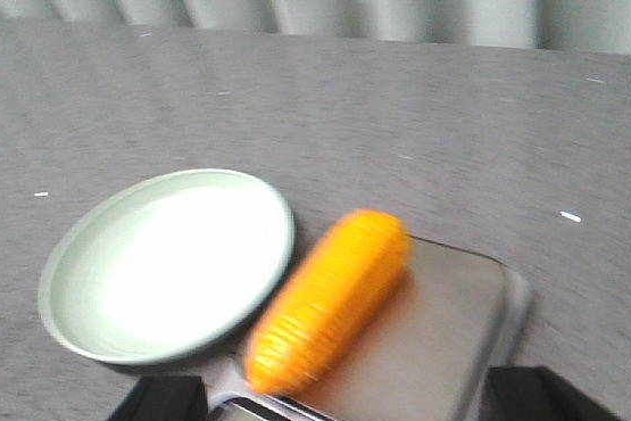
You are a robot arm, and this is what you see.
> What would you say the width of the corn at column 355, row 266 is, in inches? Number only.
2.0
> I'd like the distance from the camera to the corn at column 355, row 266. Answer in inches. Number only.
12.6
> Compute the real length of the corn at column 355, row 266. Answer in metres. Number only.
0.129
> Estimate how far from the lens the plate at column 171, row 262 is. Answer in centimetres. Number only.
45.8
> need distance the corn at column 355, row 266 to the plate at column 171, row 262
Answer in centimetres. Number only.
20.0
